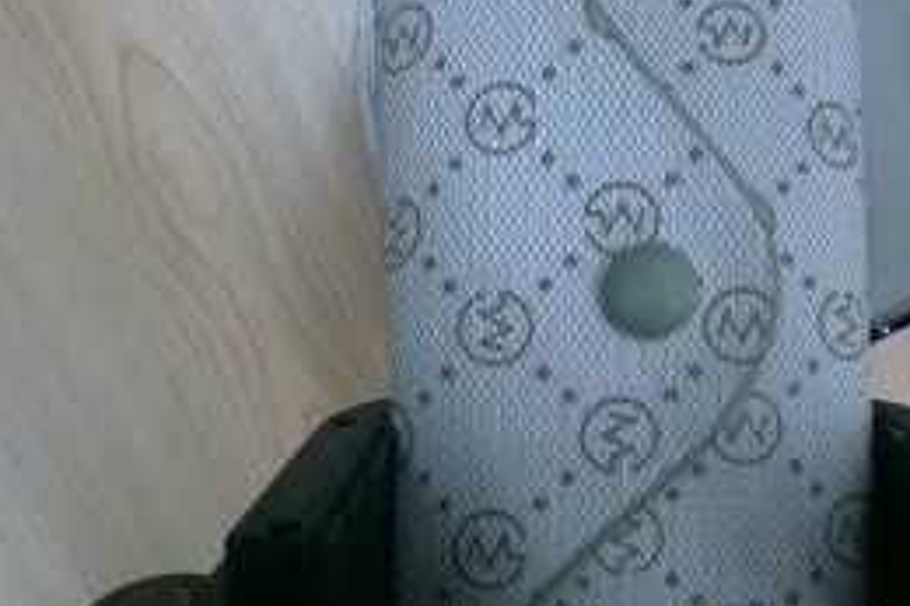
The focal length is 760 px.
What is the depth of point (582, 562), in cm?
7.5
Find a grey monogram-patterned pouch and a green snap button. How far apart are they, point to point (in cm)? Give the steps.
Grey monogram-patterned pouch: at (614, 120), depth: about 7.8 cm
Green snap button: at (652, 278), depth: about 7.5 cm
Offset in the image plane: about 1.7 cm
Depth offset = 7.8 - 7.5 = 0.3 cm
Total distance = sqrt(offset in the image plane^2 + depth offset^2) = sqrt(1.7^2 + 0.3^2) = 1.7 cm
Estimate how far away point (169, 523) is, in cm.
20.0
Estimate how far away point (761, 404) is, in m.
0.077
